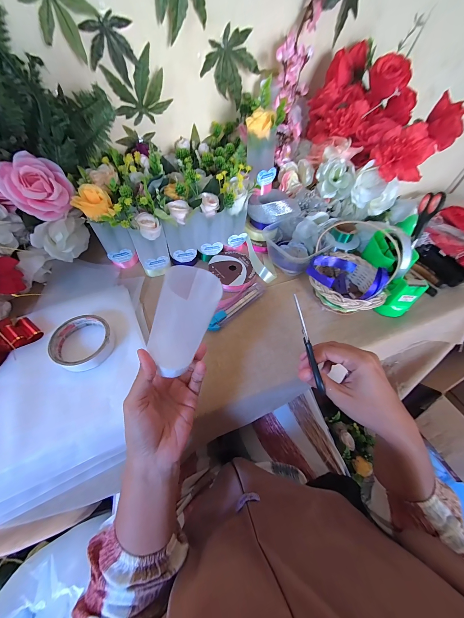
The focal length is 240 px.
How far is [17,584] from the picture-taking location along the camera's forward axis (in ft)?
1.60

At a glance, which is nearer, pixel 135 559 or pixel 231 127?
pixel 135 559

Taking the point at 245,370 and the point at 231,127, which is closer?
the point at 245,370

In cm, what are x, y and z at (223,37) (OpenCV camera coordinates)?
(-1.4, -47.2, 42.2)

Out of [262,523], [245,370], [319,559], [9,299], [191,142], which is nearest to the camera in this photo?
[319,559]

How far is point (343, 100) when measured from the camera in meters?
0.46

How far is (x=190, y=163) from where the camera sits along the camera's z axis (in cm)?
48.8

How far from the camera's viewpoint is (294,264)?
0.48 m

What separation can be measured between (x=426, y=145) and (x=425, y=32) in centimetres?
42.1

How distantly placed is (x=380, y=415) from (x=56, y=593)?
28.85 inches

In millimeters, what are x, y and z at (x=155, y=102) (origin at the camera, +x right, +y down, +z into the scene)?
(-141, -382, 450)

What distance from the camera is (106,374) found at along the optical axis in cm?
36.4

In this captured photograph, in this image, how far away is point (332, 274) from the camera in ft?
1.51

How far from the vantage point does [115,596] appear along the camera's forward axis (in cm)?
23.5

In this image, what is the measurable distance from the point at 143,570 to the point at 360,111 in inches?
29.32

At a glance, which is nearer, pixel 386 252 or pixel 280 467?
pixel 280 467

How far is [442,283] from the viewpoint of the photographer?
1.589 ft

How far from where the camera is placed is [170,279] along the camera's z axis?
22.3cm

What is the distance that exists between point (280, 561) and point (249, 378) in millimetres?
194

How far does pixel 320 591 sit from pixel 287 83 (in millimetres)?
712

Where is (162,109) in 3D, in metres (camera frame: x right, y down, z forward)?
(-0.132, -0.379, 0.463)

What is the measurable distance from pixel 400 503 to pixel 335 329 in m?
0.24

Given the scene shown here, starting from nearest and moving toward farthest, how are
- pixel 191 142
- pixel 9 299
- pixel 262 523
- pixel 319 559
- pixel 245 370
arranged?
pixel 319 559
pixel 262 523
pixel 245 370
pixel 9 299
pixel 191 142
